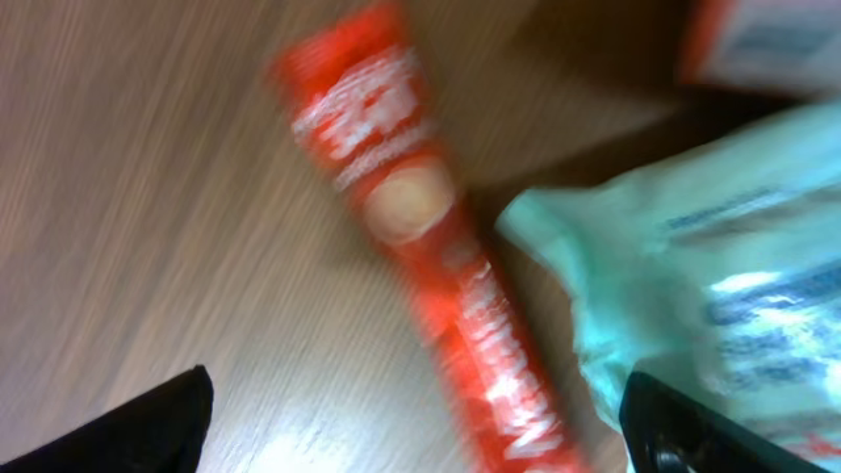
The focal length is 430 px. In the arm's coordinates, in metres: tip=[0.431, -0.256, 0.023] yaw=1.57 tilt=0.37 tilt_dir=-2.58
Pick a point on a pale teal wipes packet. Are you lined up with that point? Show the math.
Pale teal wipes packet: at (690, 251)
Going straight down, the gripper lands at: (431, 355)
Error right in the image ≈ 0.054 m
Error up in the image ≈ 0.033 m
Image right, in the arm's axes = (cos(yaw), sin(yaw)) = (cos(1.57), sin(1.57)) = (0.001, 1.000)
Image up, in the arm's axes = (-sin(yaw), cos(yaw)) = (-1.000, 0.001)
Move = error right × image right + error up × image up = 0.054 × (0.001, 1.000) + 0.033 × (-1.000, 0.001) = (-0.033, 0.054) m
Goal = tip + move = (0.431, -0.256) + (-0.033, 0.054) = (0.398, -0.202) m
Length of the move = √((-0.033)² + 0.054²) = 0.063 m
Lined up (within 0.02 m)? 0.063 ≥ 0.02, so no
